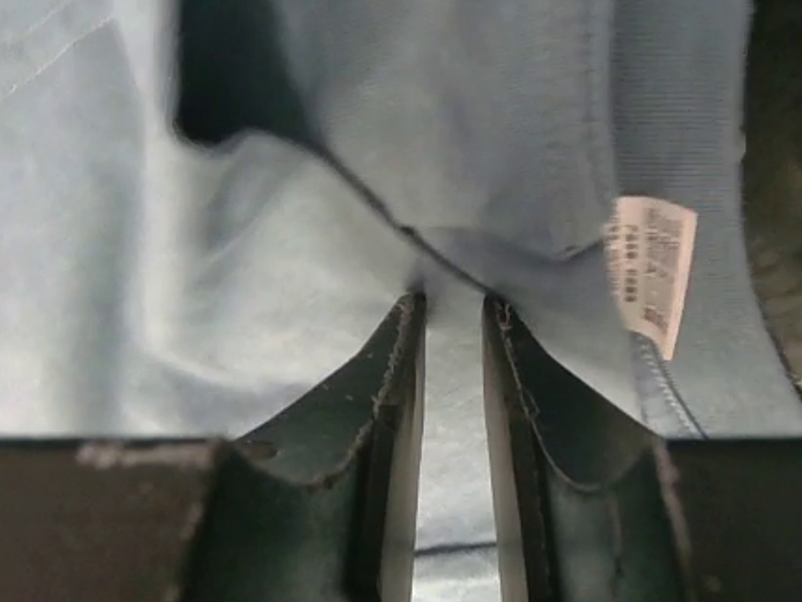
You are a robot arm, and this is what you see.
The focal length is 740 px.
Q: Are the gripper fingertips closer than 0.9 inches to the small white label located at (x=651, y=231)? Reply YES or NO.
A: NO
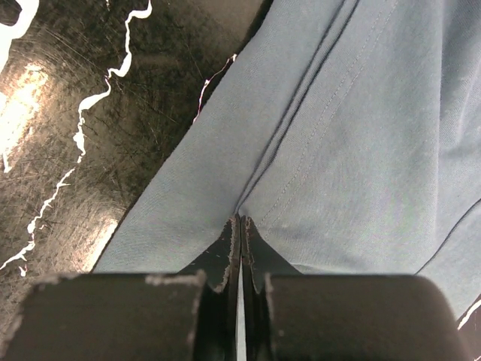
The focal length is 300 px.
Q: Are the gripper fingertips closer than 1 inch to the cloth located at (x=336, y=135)? Reply YES or NO.
A: NO
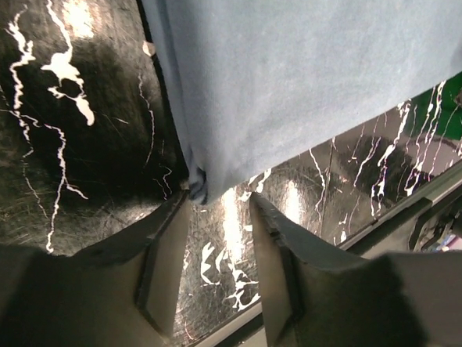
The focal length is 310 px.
Q: Are the gripper fingertips closer than 6.4 inches to the cloth located at (x=278, y=60)? Reply YES or NO.
A: YES
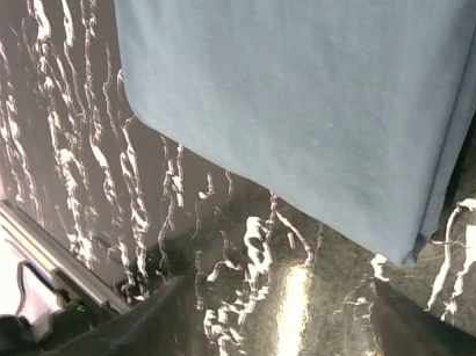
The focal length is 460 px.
Q: Are the gripper fingertips closer than 10 inches to the cloth located at (x=322, y=70)? Reply YES or NO.
A: YES
